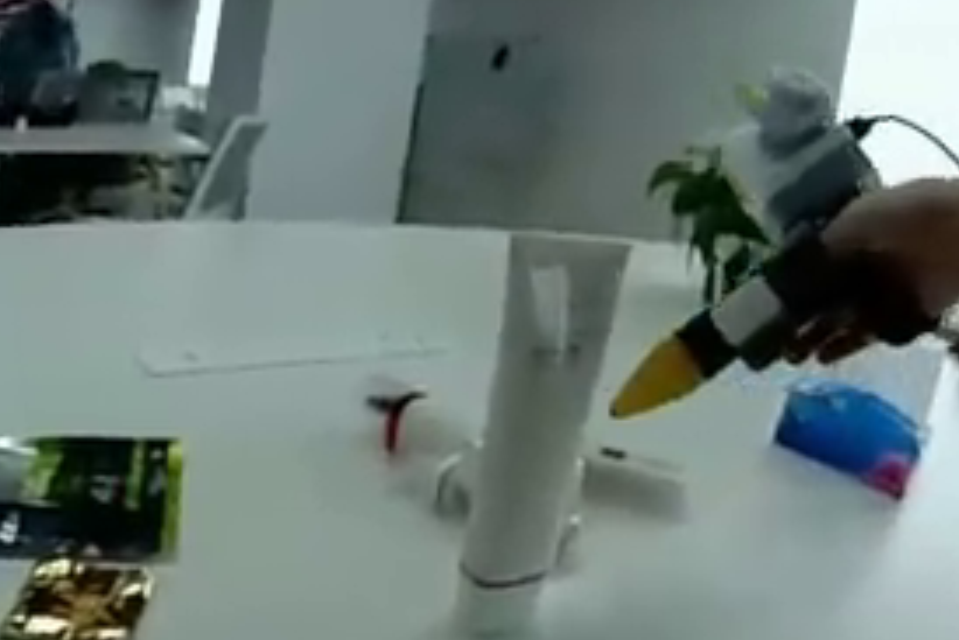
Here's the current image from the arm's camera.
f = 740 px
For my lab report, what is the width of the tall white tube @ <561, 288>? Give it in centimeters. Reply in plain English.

The tall white tube @ <561, 288> has a width of 4.1 cm.

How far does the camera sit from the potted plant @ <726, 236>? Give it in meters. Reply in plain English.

The camera is separated from the potted plant @ <726, 236> by 1.023 m.

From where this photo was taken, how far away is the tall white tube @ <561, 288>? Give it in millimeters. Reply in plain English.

In this image, the depth of the tall white tube @ <561, 288> is roughly 280 mm.

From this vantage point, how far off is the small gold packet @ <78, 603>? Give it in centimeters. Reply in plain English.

From where the picture was taken, the small gold packet @ <78, 603> is about 29.9 cm away.

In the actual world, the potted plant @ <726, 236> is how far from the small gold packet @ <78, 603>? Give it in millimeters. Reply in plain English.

The actual distance between the potted plant @ <726, 236> and the small gold packet @ <78, 603> is close to 977 mm.

